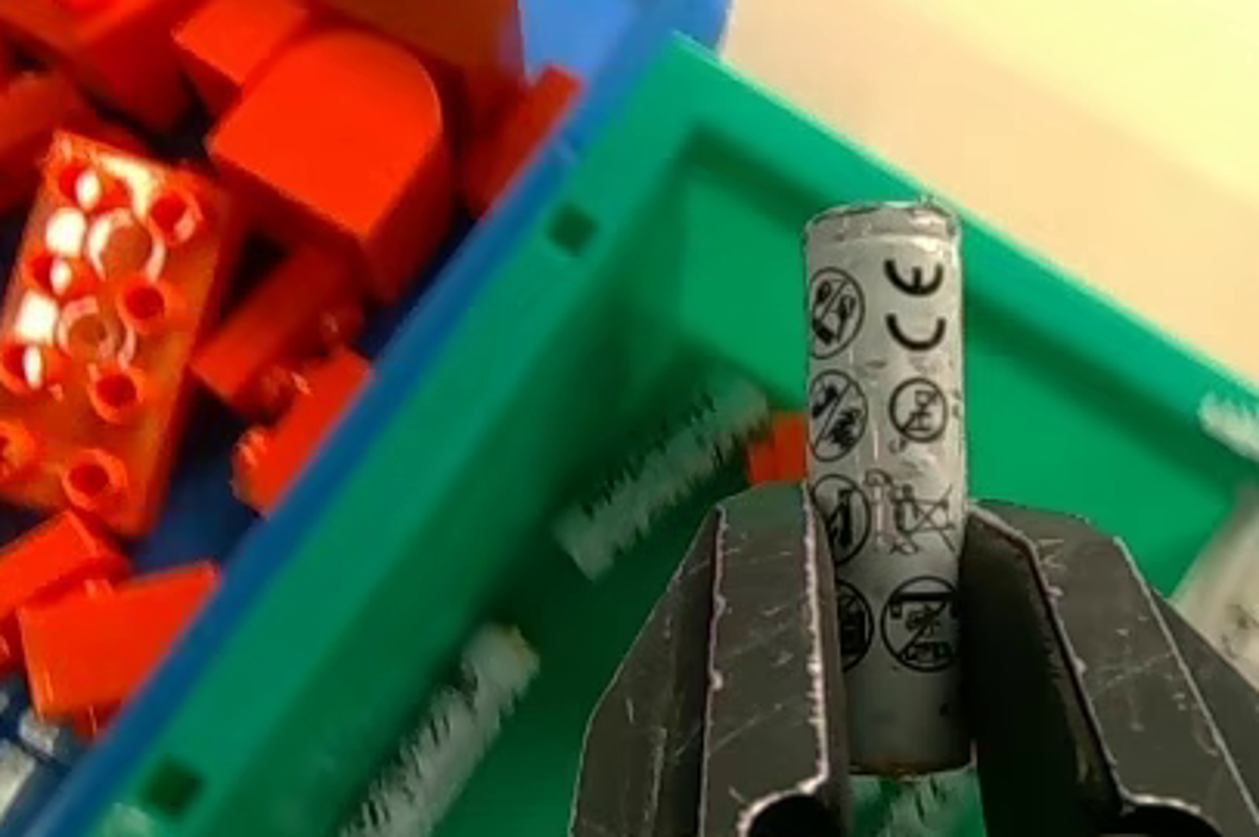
so where's the small grey-silver battery relative to the camera? x, y, z please, in cm, axes x right, y forward, z up. -> [0.7, 10.4, 1.2]
